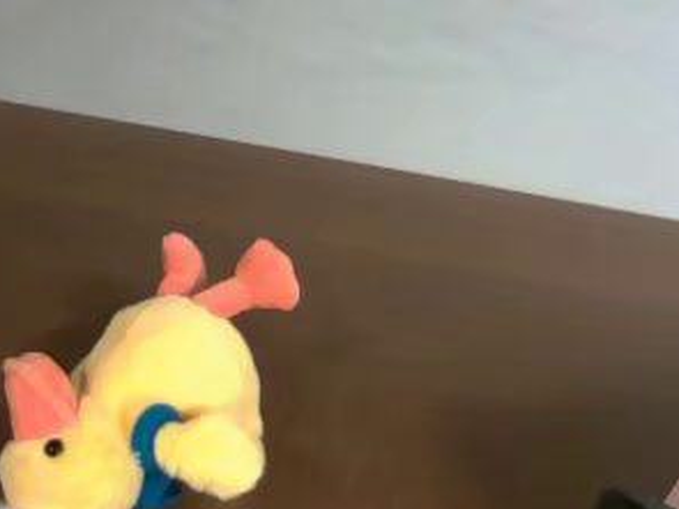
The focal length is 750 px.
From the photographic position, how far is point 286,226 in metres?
0.503

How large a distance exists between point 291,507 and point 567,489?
13.1 centimetres

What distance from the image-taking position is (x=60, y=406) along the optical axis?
0.252 m

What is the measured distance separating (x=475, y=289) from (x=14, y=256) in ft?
0.922

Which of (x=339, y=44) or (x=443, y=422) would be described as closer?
(x=443, y=422)

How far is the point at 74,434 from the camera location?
24.9cm

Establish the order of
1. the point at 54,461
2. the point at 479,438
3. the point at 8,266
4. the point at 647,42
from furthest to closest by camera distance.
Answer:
the point at 647,42 → the point at 8,266 → the point at 479,438 → the point at 54,461

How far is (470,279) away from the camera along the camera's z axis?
49.8 cm

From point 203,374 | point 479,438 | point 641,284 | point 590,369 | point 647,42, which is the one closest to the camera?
point 203,374

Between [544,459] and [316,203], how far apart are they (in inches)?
9.87

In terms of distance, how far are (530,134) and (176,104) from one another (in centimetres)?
28.4

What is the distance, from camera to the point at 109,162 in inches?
20.96

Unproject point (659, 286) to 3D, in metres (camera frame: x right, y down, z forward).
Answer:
(0.218, 0.023, 0.547)

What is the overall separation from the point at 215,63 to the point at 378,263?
21.7 centimetres

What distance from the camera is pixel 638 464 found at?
37.6 cm

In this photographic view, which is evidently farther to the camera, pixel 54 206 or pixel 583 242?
pixel 583 242

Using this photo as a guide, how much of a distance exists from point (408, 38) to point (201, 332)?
0.366 m

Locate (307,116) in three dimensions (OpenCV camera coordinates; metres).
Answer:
(-0.028, -0.111, 0.604)

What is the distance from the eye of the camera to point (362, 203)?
560 millimetres

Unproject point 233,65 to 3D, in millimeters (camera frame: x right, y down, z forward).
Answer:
(-84, -147, 581)

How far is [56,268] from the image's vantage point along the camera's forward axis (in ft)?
1.327

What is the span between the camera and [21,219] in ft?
1.439

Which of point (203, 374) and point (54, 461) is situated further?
point (203, 374)
